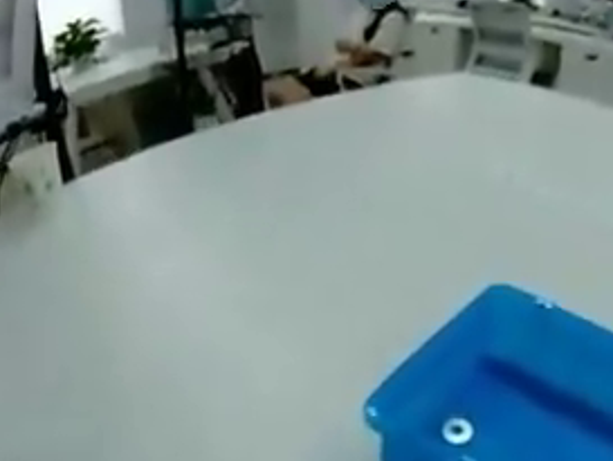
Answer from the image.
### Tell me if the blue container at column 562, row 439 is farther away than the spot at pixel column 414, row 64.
No.

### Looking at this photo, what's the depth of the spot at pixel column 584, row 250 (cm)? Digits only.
36.6

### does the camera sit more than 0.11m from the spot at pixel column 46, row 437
Yes.

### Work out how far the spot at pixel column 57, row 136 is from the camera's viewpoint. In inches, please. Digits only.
31.6

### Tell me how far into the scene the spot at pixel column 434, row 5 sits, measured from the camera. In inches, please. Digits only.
200.4

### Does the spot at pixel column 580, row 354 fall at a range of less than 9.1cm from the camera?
No.

